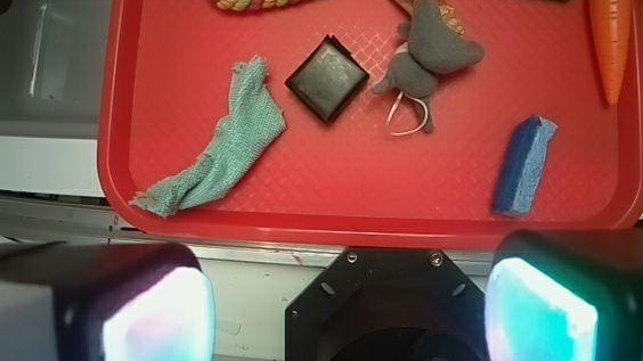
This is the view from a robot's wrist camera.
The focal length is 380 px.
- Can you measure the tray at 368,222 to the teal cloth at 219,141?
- 12 cm
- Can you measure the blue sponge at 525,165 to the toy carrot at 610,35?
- 12 cm
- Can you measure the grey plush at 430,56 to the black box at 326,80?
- 7 cm
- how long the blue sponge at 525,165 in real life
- 7 cm
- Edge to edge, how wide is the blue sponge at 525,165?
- 3 cm
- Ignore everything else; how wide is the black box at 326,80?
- 5 cm
